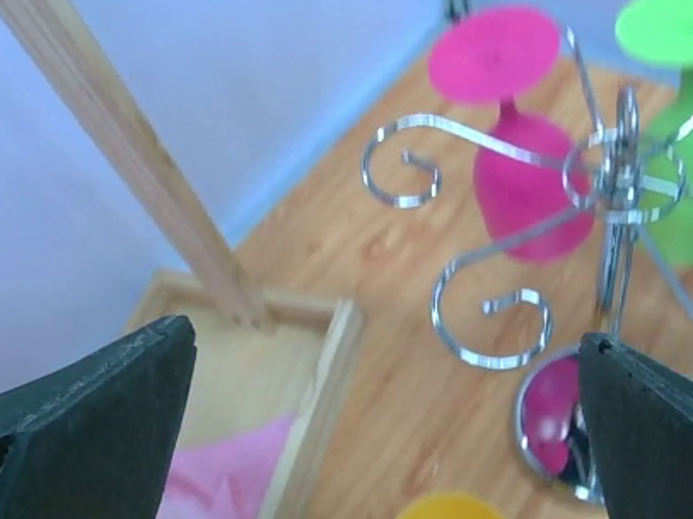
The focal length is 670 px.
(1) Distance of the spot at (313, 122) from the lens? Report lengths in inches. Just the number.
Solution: 34.1
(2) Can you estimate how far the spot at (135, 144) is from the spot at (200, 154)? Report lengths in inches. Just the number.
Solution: 10.7
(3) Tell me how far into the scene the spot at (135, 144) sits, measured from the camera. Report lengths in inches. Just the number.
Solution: 19.1
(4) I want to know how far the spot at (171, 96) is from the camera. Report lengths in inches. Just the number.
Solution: 27.3
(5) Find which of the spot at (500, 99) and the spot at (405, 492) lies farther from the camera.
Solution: spot at (405, 492)
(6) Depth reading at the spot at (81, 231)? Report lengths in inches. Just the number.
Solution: 26.8
